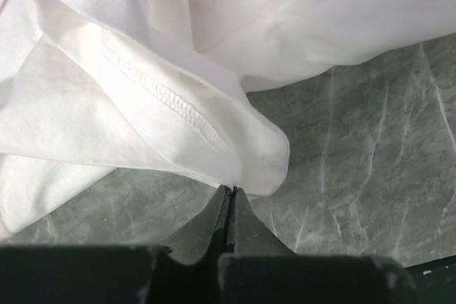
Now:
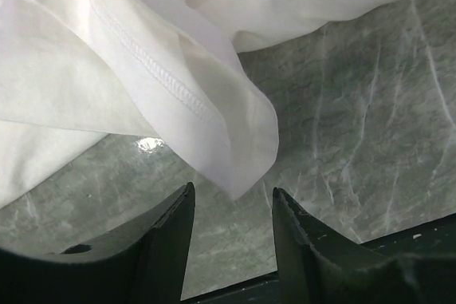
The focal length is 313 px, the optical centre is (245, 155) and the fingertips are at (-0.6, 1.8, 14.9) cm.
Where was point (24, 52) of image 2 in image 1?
[50, 94]
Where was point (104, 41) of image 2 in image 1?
[116, 82]
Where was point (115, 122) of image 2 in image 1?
[131, 157]
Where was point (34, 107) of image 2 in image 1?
[57, 144]
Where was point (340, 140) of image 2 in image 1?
[347, 175]
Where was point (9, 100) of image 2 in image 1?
[34, 137]
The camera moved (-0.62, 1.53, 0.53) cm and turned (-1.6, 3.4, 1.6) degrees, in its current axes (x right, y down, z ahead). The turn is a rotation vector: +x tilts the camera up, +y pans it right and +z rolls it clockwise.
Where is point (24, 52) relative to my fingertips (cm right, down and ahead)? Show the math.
Same point in image 1: (50, 94)
Lens distortion: small
Without the rotation = (50, 94) rotated by (1.6, -3.4, -1.6) degrees = (20, 88)
Shift in y = 88 - 52 = 36 px
Pixels from centre = 88 - 155 = -67 px
Depth = (focal length · move down - pixels from centre · move ahead) / shift = (313 · 1.53 - (-67) · 0.53) / 36 = (478.89 - (-35.51)) / 36 = 514.4 / 36 = 14.3 cm
Right of the camera = (x - centre x) · depth / focal length = (24 - 245) · 14.3 / 313 = -10.1 cm
Down from the camera = (y - centre y) · depth / focal length = (52 - 155) · 14.3 / 313 = -4.7 cm
Offset = (right, down, depth) - fingertips = (-10.1, -4.7, 14.3) - (-0.6, 1.8, 14.9) = (-9.5, -6.5, -0.6) cm
Would closing now pinch that exact spot? no
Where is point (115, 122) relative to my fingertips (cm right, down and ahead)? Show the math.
Same point in image 1: (131, 157)
Lens distortion: small
Without the rotation = (131, 157) rotated by (1.6, -3.4, -1.6) degrees = (109, 152)
Shift in y = 152 - 122 = 30 px
Pixels from centre = 152 - 155 = -3 px
Depth = (focal length · move down - pixels from centre · move ahead) / shift = (313 · 1.53 - (-3) · 0.53) / 30 = (478.89 - (-1.59)) / 30 = 480.48 / 30 = 16.0 cm
Right of the camera = (x - centre x) · depth / focal length = (115 - 245) · 16.0 / 313 = -6.6 cm
Down from the camera = (y - centre y) · depth / focal length = (122 - 155) · 16.0 / 313 = -1.7 cm
Offset = (right, down, depth) - fingertips = (-6.6, -1.7, 16.0) - (-0.6, 1.8, 14.9) = (-6.0, -3.5, 1.1) cm
Would closing now pinch that exact spot? no
